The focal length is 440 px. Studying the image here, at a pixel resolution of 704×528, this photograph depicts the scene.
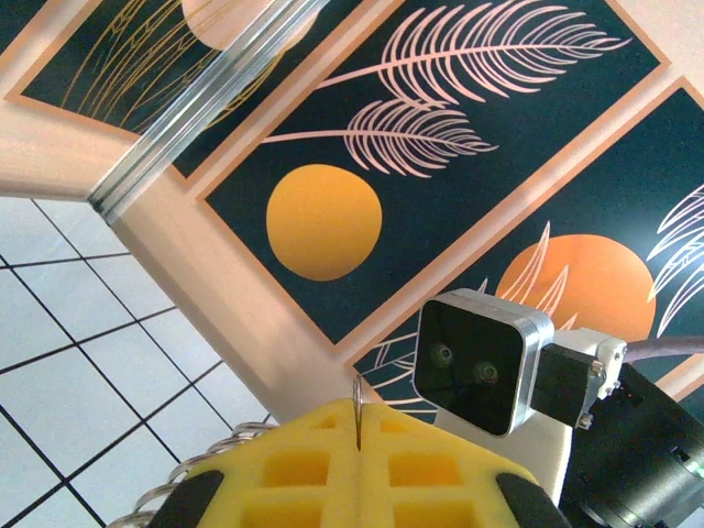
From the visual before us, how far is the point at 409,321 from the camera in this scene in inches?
26.32

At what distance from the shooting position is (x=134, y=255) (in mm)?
661

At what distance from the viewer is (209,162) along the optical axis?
67.7 centimetres

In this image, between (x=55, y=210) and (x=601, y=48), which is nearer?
(x=55, y=210)

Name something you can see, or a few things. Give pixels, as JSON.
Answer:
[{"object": "thin metal keyring", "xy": [358, 406]}]

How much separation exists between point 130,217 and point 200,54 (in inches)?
11.09

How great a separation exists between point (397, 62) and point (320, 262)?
0.316 m

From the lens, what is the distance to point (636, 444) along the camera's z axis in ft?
0.605

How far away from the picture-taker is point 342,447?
0.234 feet

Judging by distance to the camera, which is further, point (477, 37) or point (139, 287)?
point (477, 37)

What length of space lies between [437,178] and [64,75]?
0.474m

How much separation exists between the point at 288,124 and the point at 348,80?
0.109 m

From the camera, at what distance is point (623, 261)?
622mm

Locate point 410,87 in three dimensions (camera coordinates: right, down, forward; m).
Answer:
(0.089, -0.261, 0.632)

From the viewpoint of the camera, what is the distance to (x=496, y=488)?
0.197ft

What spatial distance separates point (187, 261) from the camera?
2.288ft

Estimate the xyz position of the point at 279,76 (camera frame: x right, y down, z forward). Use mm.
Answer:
(-105, -286, 651)

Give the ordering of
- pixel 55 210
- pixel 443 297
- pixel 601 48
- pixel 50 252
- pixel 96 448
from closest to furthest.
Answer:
pixel 443 297, pixel 96 448, pixel 50 252, pixel 55 210, pixel 601 48
